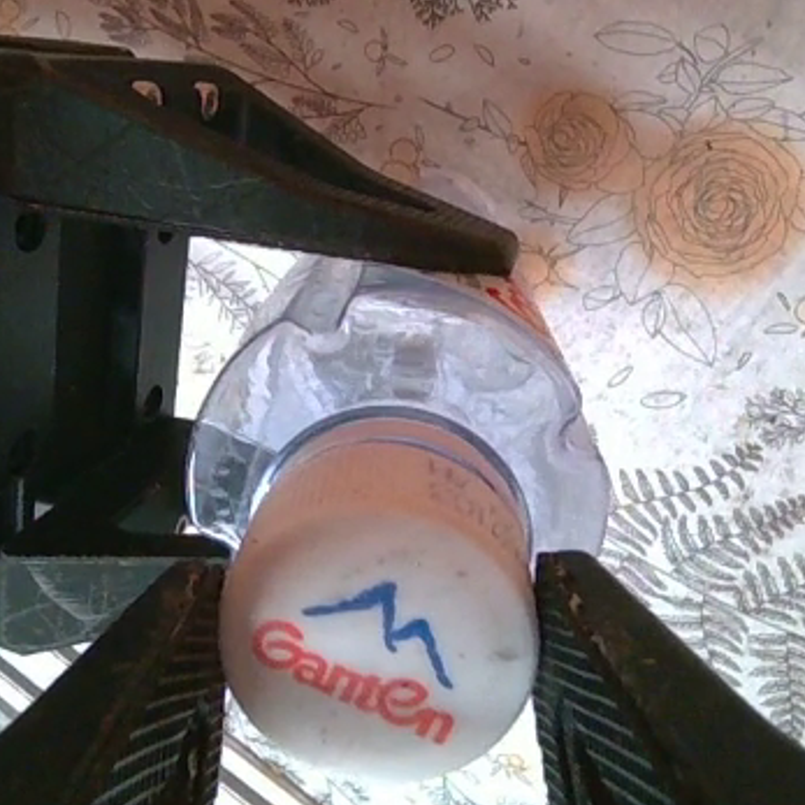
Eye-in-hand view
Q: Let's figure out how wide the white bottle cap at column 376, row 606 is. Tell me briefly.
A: Looks like 29 millimeters.
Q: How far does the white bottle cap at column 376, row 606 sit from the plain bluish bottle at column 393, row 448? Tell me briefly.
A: It comes to 16 millimeters.
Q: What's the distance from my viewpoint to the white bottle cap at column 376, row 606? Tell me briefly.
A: Approximately 83 millimeters.
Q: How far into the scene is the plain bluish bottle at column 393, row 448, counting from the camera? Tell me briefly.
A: Its depth is about 91 millimeters.
